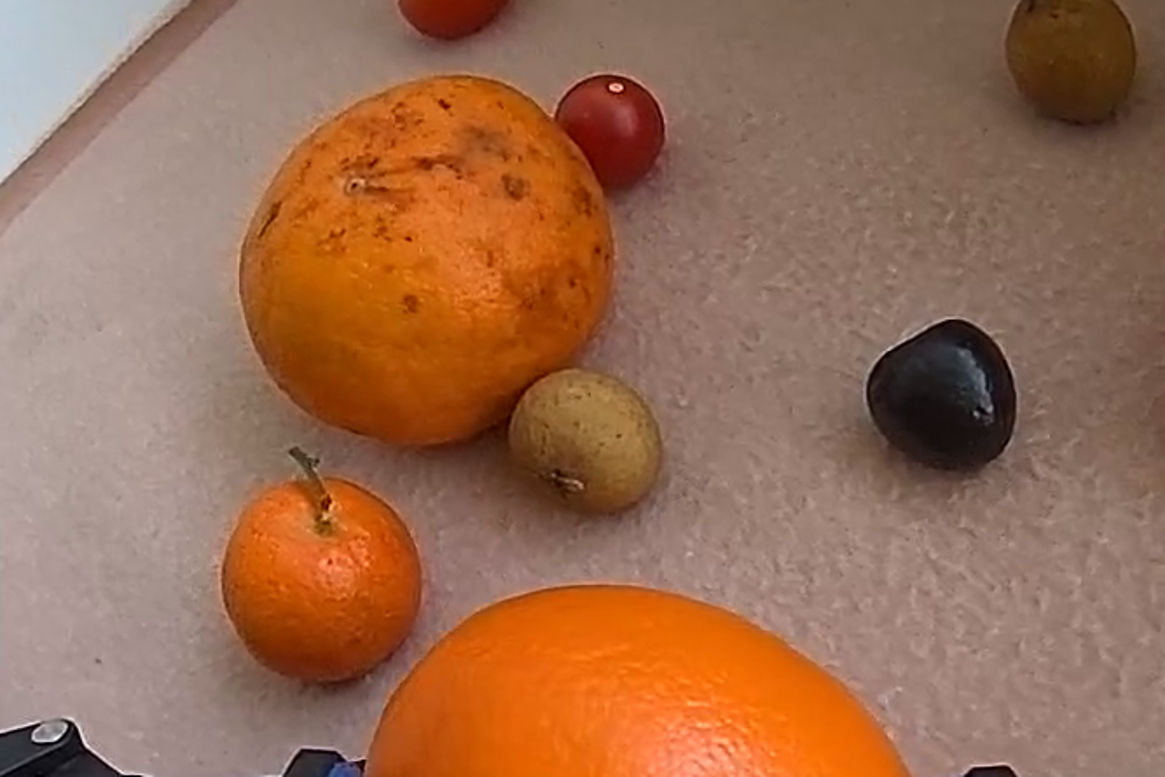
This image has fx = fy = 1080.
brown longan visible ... True
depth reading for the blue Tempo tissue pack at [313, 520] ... Blue Tempo tissue pack not visible
